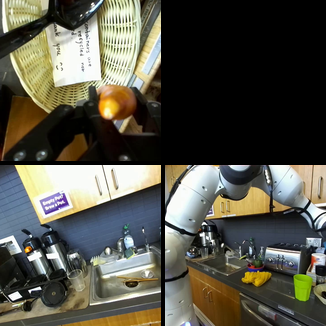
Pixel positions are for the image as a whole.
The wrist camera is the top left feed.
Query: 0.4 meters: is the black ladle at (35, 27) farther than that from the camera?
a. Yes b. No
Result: b
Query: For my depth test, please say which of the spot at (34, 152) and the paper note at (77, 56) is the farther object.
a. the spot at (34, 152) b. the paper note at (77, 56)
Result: b
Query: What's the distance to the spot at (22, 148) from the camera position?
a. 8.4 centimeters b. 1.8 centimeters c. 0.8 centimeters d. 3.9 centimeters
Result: a
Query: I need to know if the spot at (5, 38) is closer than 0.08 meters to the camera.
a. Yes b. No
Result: b
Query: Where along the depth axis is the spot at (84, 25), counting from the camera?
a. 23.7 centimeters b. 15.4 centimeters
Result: a
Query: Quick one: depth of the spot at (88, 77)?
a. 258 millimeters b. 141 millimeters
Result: a
